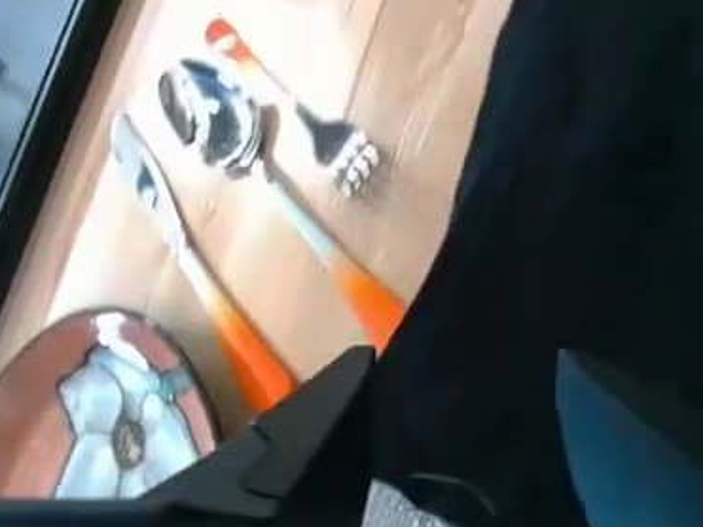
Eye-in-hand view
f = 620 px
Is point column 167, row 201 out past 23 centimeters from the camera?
yes
